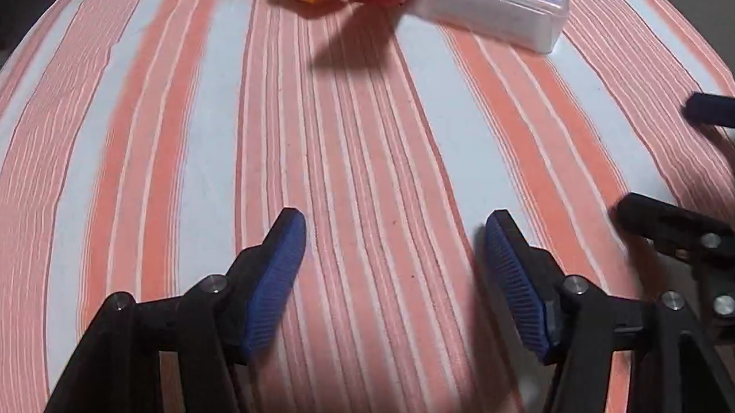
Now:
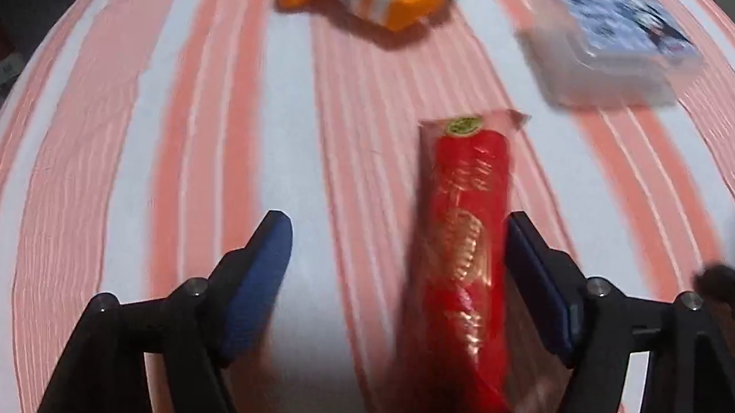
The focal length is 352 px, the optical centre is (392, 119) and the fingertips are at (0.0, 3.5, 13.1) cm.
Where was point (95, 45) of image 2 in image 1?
[79, 25]
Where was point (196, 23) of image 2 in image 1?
[162, 6]
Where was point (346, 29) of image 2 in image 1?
[279, 5]
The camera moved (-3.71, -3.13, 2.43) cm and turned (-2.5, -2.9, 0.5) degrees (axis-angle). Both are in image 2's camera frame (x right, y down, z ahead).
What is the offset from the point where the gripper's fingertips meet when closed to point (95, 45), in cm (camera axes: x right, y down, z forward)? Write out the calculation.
Same point in image 1: (79, 25)
Lens distortion: too large to triangulate
Estimated depth ≈ 18.5 cm
Right of the camera ≈ -21.8 cm
Down from the camera ≈ -5.4 cm
Offset = (right, down, depth) − fingertips = (-21.8, -5.4, 18.5) − (0.0, 3.5, 13.1) = (-21.8, -8.9, 5.4) cm
Would closing now pinch that exact spot? no
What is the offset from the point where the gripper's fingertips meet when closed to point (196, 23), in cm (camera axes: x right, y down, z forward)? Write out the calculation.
Same point in image 1: (162, 6)
Lens distortion: too large to triangulate
Estimated depth ≈ 18.8 cm
Right of the camera ≈ -12.2 cm
Down from the camera ≈ -5.9 cm
Offset = (right, down, depth) − fingertips = (-12.2, -5.9, 18.8) − (0.0, 3.5, 13.1) = (-12.2, -9.4, 5.7) cm
Would closing now pinch that exact spot? no
